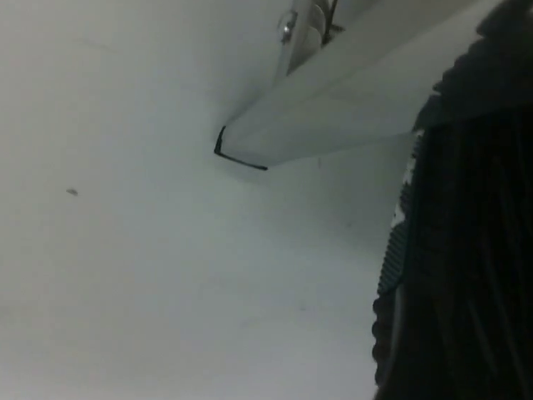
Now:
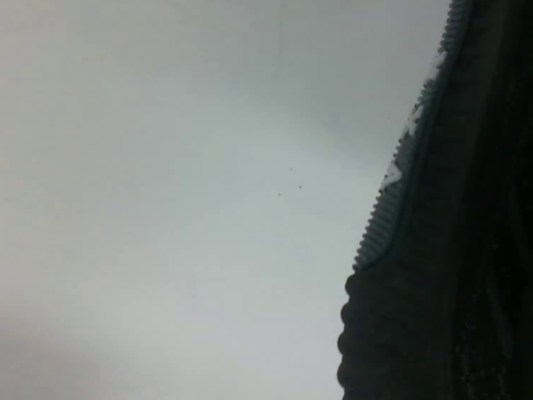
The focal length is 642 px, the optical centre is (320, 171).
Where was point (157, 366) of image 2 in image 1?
out of view
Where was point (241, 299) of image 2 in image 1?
out of view
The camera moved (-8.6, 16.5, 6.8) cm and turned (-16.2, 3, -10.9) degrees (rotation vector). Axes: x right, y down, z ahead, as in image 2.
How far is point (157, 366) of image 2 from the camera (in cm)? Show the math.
In image 1: out of view, so can't triangulate
Depth ≈ 24.1 cm
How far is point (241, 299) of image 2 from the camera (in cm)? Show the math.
In image 1: out of view, so can't triangulate
Depth ≈ 24.4 cm
